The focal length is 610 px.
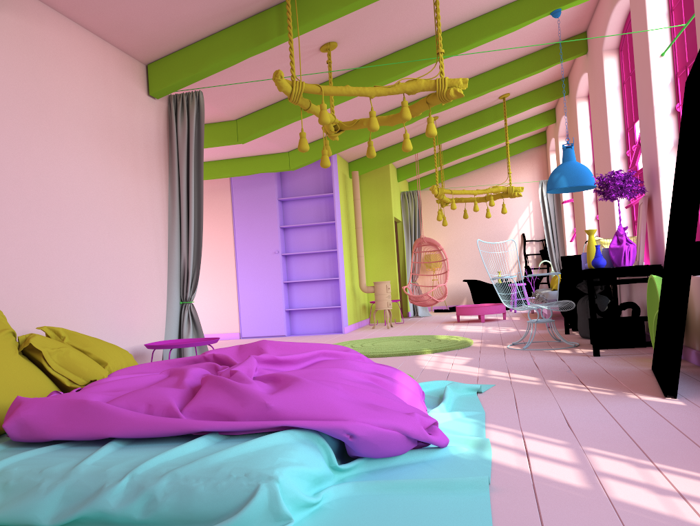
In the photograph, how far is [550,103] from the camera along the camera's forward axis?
12.0 meters

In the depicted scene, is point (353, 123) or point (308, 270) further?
point (308, 270)

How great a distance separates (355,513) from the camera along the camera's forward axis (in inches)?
86.4

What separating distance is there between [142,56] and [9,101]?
5.67ft

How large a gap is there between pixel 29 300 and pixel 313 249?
670 centimetres

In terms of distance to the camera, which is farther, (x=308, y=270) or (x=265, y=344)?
(x=308, y=270)

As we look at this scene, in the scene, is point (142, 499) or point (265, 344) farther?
point (265, 344)

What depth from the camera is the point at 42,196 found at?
13.6 feet

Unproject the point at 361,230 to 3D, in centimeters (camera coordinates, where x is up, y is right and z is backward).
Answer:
(57, 20, -1084)

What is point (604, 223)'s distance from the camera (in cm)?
826

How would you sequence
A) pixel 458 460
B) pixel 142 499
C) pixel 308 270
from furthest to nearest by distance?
pixel 308 270 > pixel 458 460 > pixel 142 499

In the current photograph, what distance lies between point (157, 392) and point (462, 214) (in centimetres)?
1302

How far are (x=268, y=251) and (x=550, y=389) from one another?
6.81 metres

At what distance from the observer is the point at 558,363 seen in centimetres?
538

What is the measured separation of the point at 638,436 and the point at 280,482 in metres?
1.84

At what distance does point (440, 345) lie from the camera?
7009mm

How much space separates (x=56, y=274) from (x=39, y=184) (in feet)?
2.03

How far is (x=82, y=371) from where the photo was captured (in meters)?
3.36

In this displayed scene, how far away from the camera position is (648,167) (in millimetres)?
5939

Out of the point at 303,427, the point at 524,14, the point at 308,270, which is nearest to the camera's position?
the point at 303,427

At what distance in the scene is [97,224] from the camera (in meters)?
4.70

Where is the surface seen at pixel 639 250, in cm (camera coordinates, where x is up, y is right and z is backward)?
(12, 287, -605)

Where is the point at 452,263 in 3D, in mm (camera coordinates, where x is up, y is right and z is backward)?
(-1, 2538, -15108)
